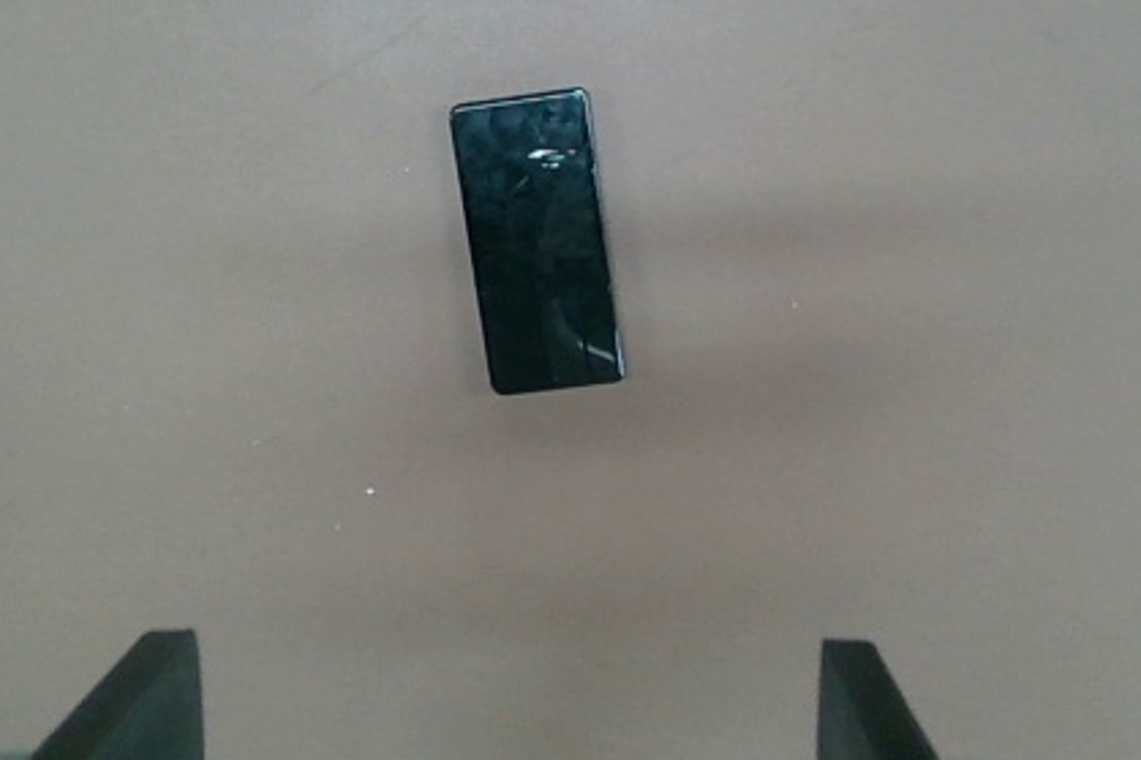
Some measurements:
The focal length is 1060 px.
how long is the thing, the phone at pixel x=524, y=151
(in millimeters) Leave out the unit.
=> 158
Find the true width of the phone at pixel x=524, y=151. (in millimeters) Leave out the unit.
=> 69
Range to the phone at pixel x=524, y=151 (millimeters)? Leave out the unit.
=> 551
